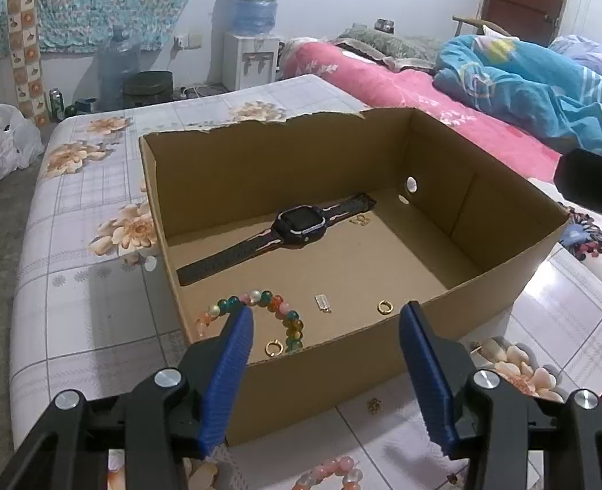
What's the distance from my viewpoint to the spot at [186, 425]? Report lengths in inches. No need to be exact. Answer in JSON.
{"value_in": 3}

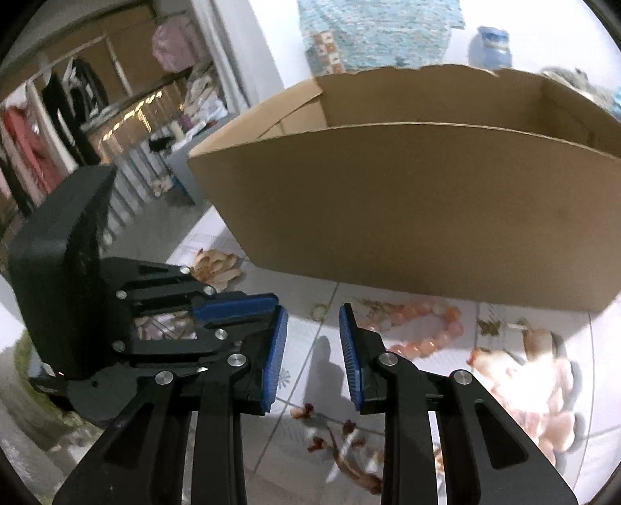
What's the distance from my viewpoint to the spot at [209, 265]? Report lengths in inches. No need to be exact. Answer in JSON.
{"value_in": 8}

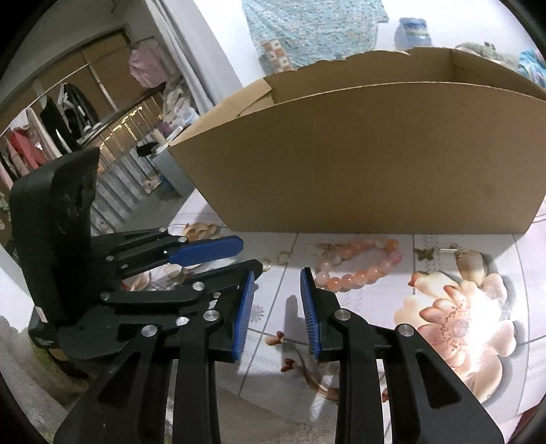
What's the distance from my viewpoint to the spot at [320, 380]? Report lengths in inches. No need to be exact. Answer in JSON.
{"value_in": 3}

